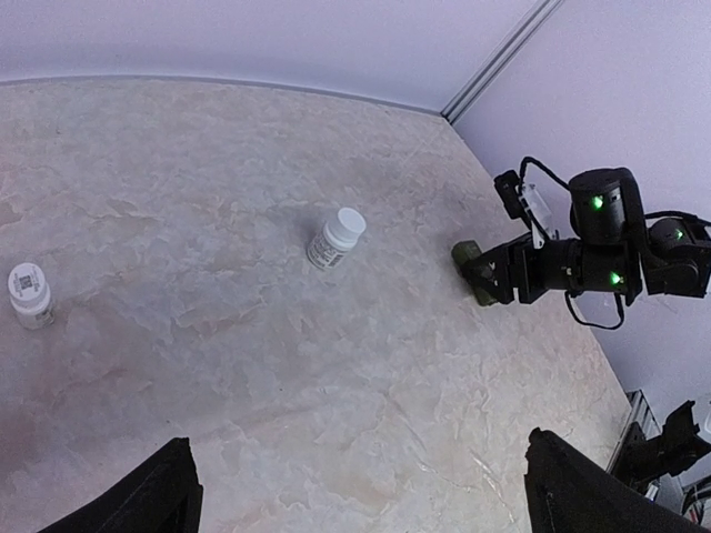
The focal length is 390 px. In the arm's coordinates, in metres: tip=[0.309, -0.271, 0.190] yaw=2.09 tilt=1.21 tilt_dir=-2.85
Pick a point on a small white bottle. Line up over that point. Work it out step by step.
Small white bottle: at (341, 232)
Spot straight below the gripper: (219, 500)
Error right in the image ≈ 0.060 m
Error up in the image ≈ 0.219 m
Image right, in the arm's axes = (cos(yaw), sin(yaw)) = (cos(2.09), sin(2.09)) = (-0.496, 0.868)
Image up, in the arm's axes = (-sin(yaw), cos(yaw)) = (-0.868, -0.496)
Move = error right × image right + error up × image up = 0.060 × (-0.496, 0.868) + 0.219 × (-0.868, -0.496) = (-0.220, -0.057) m
Target = tip + move = (0.309, -0.271) + (-0.220, -0.057) = (0.089, -0.328) m
Distance to move = √((-0.220)² + (-0.057)²) = 0.227 m
Lined up to begin with (within 0.02 m)? 0.227 ≥ 0.02, so no
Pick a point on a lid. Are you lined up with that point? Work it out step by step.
Lid: at (28, 288)
Spot straight below the gripper: (219, 500)
Error right in the image ≈ -0.149 m
Error up in the image ≈ 0.085 m
Image right, in the arm's axes = (cos(yaw), sin(yaw)) = (cos(2.09), sin(2.09)) = (-0.496, 0.868)
Image up, in the arm's axes = (-sin(yaw), cos(yaw)) = (-0.868, -0.496)
Move = error right × image right + error up × image up = -0.149 × (-0.496, 0.868) + 0.085 × (-0.868, -0.496) = (0.000, -0.171) m
Target = tip + move = (0.309, -0.271) + (0.000, -0.171) = (0.309, -0.442) m
Distance to move = √(0.000² + (-0.171)²) = 0.171 m
Lined up (within 0.02 m)? 0.171 ≥ 0.02, so no
